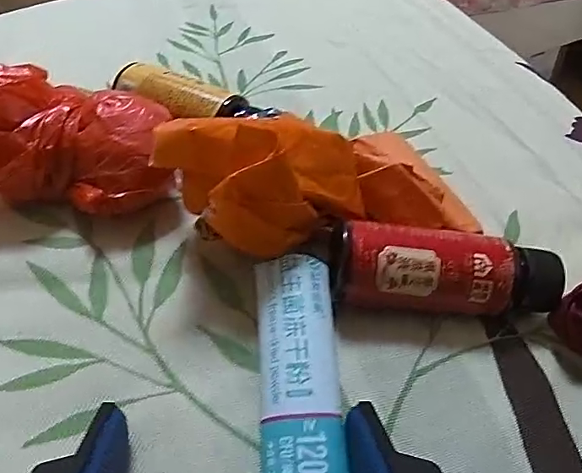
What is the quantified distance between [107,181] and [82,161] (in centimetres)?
1.1

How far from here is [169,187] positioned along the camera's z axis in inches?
6.35

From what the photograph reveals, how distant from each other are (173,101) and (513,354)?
0.462ft

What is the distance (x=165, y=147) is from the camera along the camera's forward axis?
0.121 m

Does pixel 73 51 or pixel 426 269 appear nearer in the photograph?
pixel 426 269

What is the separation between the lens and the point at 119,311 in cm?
13.9

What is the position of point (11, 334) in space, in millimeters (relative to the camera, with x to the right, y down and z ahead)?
(-78, 27, 130)

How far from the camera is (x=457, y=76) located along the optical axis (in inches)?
10.12

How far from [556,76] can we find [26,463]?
2008mm

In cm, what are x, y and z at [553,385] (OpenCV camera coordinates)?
(7.8, 4.1, 13.5)

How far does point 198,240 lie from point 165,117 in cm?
4.1

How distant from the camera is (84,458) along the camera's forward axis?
87 mm

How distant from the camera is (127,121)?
0.502 feet

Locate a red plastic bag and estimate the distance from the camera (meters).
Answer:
[58, 140], 0.151 meters

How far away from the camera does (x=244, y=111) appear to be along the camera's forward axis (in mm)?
176

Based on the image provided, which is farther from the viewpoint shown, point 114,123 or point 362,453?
point 114,123

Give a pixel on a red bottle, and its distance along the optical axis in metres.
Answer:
[431, 271], 0.133 metres

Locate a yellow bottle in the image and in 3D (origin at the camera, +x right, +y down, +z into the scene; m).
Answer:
(176, 89), at (-0.041, -0.054, 0.182)

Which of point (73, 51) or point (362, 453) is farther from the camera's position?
point (73, 51)

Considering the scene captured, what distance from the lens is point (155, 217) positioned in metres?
0.165
